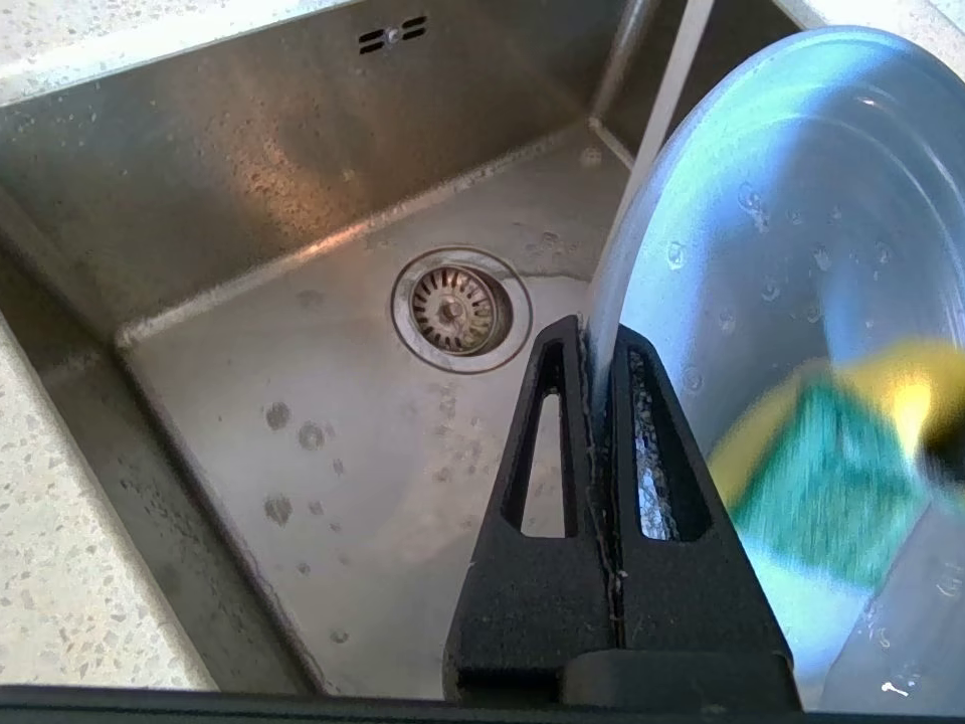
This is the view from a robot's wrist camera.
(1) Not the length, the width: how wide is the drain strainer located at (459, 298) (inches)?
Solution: 4.5 inches
